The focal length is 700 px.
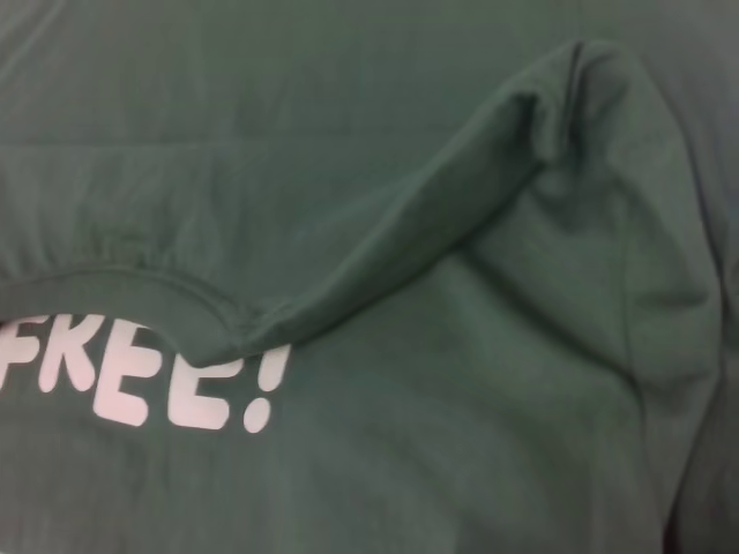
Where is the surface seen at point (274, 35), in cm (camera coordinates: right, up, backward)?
(-4.8, 11.5, -33.1)

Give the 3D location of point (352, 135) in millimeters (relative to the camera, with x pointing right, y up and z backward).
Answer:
(-10, 60, -292)

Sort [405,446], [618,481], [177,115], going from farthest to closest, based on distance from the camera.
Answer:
[177,115]
[405,446]
[618,481]

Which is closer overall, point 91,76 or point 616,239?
point 616,239

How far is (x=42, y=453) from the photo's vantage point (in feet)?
1.024

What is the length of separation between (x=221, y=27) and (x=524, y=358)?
0.752 ft

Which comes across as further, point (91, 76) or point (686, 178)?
point (91, 76)

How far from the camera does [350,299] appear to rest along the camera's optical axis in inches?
10.50

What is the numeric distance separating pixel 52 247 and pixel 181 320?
0.098 meters

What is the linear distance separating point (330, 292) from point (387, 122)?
0.244ft

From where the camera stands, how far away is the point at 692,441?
0.209 m

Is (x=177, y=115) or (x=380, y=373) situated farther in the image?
(x=177, y=115)

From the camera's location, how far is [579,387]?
0.222m

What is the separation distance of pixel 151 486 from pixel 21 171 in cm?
20.2

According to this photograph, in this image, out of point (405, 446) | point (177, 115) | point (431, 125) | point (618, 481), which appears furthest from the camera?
point (177, 115)

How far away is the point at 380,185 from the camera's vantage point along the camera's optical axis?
27.8 cm

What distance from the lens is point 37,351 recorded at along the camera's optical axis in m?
0.333

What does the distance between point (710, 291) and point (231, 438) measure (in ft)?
0.583

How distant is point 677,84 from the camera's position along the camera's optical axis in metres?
0.238

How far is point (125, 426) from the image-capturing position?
297mm

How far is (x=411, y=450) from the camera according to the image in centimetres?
23.9

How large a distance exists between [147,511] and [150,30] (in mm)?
244

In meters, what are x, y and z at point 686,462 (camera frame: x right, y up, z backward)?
(0.091, -0.054, -0.208)
